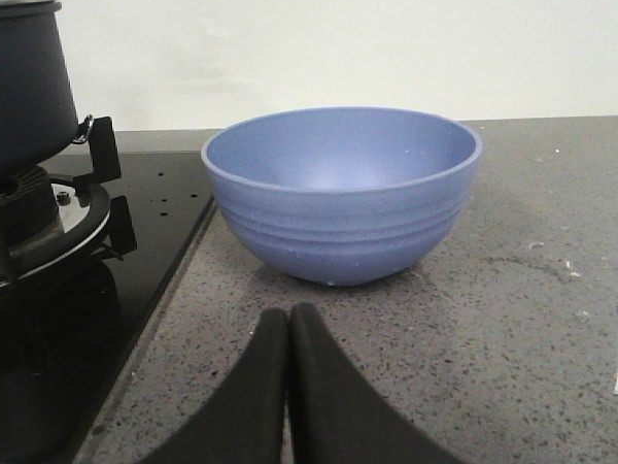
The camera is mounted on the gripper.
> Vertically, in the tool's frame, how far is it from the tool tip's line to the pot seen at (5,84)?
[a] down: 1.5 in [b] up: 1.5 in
b
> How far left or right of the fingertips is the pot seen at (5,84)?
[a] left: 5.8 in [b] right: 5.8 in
a
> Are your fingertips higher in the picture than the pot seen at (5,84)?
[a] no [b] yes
a
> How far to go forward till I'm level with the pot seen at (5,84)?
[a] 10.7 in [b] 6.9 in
b
